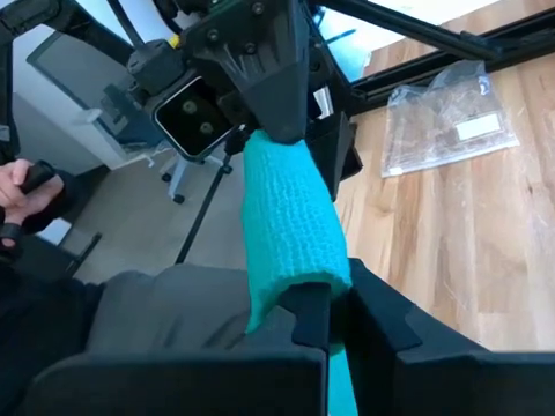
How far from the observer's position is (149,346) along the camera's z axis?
2.071 ft

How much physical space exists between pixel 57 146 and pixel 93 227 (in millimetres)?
869

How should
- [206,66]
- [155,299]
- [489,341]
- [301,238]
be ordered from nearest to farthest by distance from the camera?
1. [301,238]
2. [206,66]
3. [489,341]
4. [155,299]

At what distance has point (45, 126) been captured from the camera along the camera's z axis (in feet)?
10.515

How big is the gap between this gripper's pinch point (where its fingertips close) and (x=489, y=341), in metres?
0.273

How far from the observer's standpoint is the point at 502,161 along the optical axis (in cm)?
40.4

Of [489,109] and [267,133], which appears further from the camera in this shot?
[489,109]

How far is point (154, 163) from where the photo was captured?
3013mm

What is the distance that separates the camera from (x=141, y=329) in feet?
2.153

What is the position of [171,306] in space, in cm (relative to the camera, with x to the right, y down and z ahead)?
(-18.6, 17.5, 67.2)

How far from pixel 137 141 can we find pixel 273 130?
222.6 cm

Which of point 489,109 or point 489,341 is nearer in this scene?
point 489,341

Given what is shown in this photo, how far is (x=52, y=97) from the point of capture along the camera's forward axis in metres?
2.850

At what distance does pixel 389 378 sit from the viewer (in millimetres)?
60

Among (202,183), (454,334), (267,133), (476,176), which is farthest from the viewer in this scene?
(202,183)

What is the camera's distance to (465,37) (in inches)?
18.94

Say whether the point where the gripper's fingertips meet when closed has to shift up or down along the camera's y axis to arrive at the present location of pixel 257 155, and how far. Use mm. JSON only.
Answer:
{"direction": "up", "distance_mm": 38}

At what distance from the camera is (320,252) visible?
0.087 metres

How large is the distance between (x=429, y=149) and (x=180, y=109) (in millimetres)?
353

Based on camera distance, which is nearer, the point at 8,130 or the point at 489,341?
the point at 489,341

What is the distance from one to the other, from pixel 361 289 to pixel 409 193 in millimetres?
399

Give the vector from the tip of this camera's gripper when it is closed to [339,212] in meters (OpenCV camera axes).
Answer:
(0.067, -0.013, 0.396)

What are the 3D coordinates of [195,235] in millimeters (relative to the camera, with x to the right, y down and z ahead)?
(-453, 153, 2126)

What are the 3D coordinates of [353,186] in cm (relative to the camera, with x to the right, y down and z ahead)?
(10.7, -3.0, 51.9)

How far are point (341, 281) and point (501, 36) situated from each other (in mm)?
575

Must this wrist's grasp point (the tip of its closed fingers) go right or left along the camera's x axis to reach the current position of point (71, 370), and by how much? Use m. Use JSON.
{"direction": "left", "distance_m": 0.037}
